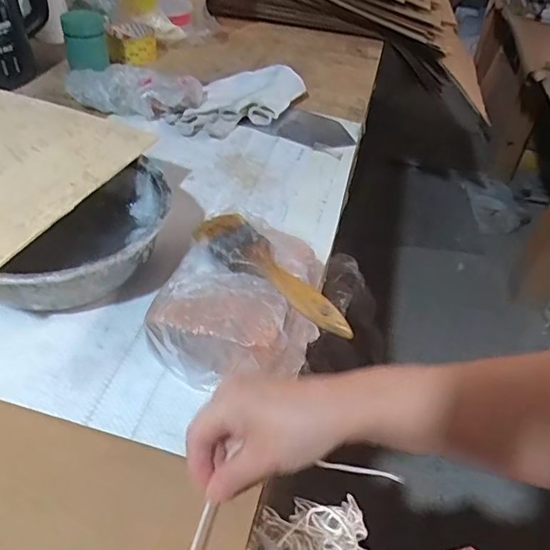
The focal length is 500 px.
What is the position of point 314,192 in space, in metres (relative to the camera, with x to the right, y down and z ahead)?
(0.053, -0.110, 0.670)

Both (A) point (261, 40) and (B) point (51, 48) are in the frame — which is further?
(A) point (261, 40)

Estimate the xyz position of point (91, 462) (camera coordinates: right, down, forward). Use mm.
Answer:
(-136, 139, 370)

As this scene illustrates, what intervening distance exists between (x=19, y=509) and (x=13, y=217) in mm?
239

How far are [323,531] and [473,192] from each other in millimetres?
1891

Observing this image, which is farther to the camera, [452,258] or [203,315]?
[452,258]

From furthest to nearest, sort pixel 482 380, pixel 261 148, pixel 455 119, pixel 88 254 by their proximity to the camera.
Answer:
pixel 455 119
pixel 261 148
pixel 88 254
pixel 482 380

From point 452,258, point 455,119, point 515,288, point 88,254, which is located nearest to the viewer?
point 88,254

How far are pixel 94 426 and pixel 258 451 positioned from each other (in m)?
0.155

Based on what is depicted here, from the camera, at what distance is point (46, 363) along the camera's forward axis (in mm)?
432

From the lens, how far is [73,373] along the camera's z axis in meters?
0.428

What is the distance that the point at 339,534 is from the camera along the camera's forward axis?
458 mm

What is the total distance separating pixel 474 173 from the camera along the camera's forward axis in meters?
2.197

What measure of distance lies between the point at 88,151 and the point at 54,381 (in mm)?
245

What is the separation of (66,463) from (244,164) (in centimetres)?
45.6

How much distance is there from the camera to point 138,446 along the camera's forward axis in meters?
0.382

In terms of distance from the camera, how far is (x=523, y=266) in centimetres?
140.3

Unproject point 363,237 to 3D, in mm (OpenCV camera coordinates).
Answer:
(303, -129, 1720)

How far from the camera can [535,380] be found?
0.314 meters

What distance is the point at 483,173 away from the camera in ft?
7.198

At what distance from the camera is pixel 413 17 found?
1155mm

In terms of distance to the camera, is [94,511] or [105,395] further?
[105,395]

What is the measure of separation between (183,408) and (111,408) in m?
0.057
